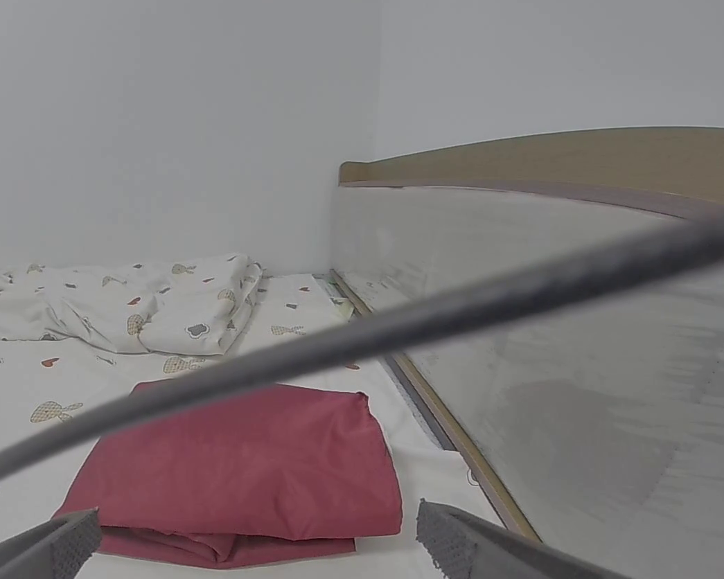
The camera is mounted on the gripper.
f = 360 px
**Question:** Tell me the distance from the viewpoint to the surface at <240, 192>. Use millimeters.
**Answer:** Maybe 1226mm.

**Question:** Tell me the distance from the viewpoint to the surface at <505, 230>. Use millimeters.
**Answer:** Maybe 426mm.

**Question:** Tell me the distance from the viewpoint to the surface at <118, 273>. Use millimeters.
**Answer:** Maybe 957mm.

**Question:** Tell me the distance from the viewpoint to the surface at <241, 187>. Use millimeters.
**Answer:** Maybe 1223mm.

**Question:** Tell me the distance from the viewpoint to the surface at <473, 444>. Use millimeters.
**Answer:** Maybe 447mm.

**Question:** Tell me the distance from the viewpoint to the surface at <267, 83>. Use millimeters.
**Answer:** Maybe 1164mm.

